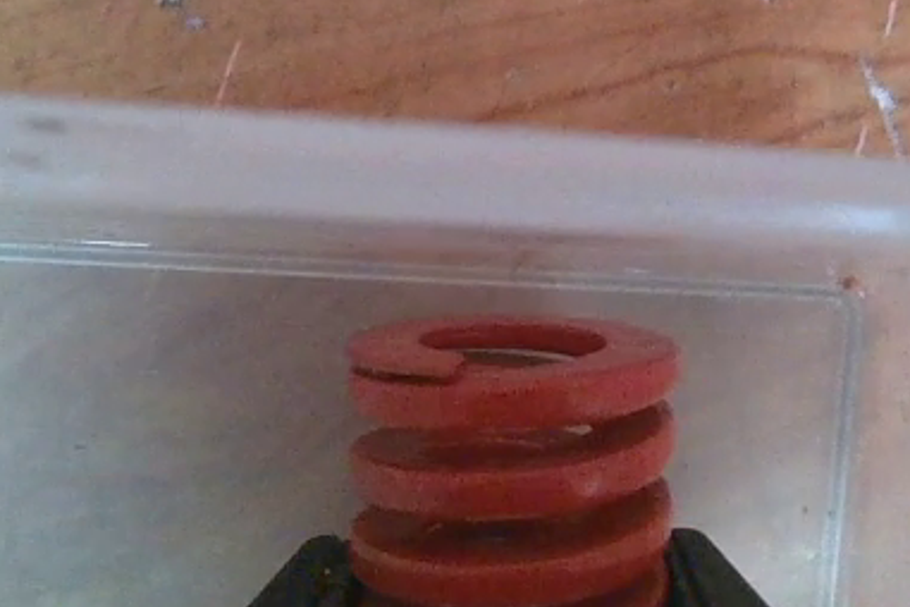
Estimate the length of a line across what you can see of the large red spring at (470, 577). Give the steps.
True size ≈ 2.6 cm
Endpoints: (359, 577), (665, 577)
Size in the image = 665 − 359 = 306 px
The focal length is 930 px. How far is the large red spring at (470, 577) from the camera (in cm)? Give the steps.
Distance = focal length × true size ÷ size in the image = 930 × 2.6 ÷ 306 = 7.9 cm
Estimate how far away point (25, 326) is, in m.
0.096
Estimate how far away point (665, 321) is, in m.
0.106
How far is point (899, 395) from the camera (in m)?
0.112
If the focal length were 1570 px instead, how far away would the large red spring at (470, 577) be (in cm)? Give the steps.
Distance = focal length × true size ÷ size in the image = 1570 × 2.6 ÷ 306 = 13.3 cm
